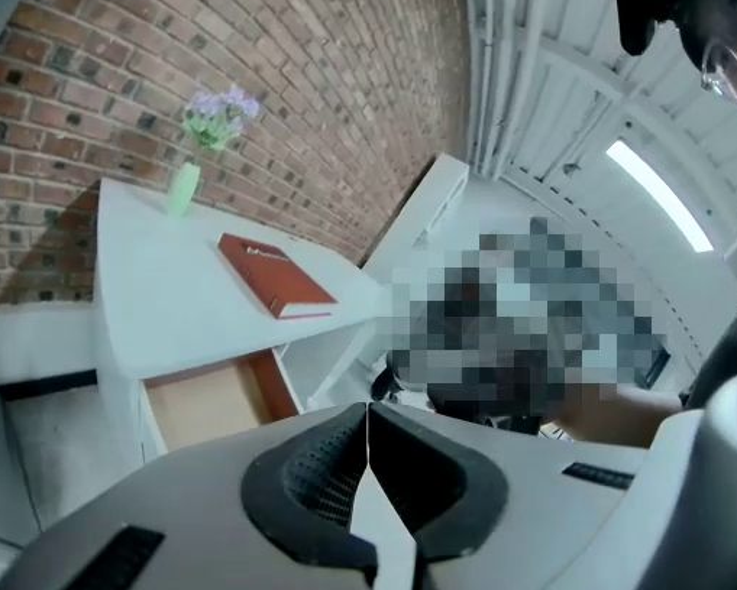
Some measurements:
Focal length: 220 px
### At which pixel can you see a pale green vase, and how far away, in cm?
(x=186, y=190), 39.0 cm

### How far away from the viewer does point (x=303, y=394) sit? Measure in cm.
~112.6 cm

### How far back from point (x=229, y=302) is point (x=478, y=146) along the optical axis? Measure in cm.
~185.6 cm

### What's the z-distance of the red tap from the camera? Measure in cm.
red tap not found

